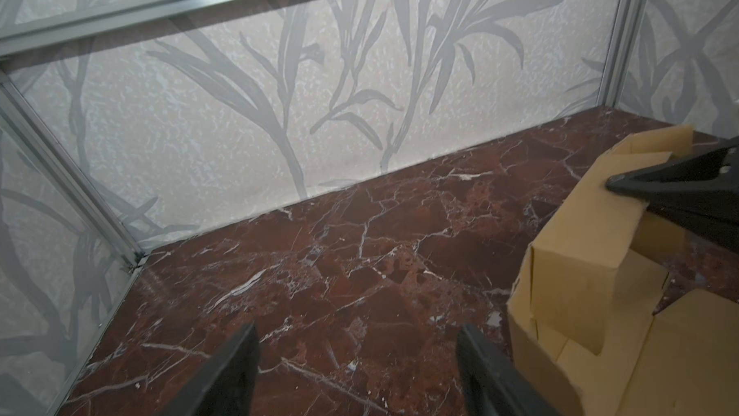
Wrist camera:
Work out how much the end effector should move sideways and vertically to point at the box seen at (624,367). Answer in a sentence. The sideways and vertical offset from the gripper's axis to the box seen at (624,367) is 25.7 centimeters right and 17.8 centimeters down.
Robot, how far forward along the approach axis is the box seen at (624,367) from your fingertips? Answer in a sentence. Depth-wise, along the approach, the box seen at (624,367) lies in front of the fingers by 9.6 centimeters.
